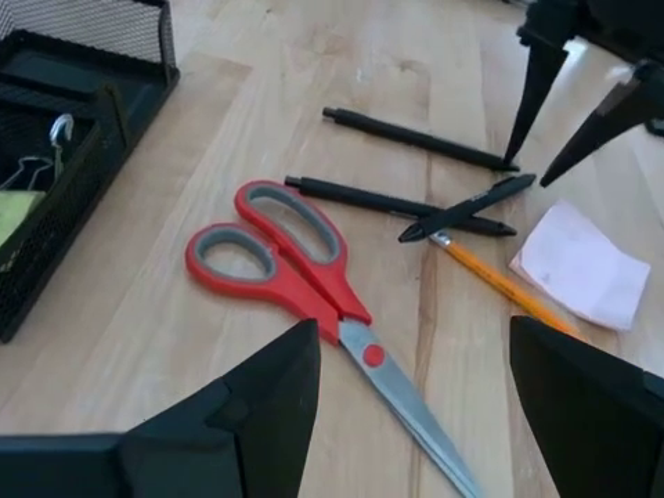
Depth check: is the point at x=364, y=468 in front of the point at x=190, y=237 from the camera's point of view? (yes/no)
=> yes
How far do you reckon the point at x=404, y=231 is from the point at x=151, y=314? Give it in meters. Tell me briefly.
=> Roughly 0.13 m in a straight line.
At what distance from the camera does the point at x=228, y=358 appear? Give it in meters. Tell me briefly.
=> I'd estimate 0.20 m.
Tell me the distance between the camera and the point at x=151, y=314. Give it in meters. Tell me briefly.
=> The camera is 0.21 m from the point at x=151, y=314.
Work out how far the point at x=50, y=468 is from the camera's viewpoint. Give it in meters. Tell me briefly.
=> Approximately 0.04 m.
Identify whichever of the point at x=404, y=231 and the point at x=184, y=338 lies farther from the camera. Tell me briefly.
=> The point at x=404, y=231 is further away.
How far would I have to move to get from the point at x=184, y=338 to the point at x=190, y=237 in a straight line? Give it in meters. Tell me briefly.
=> Approximately 0.06 m.
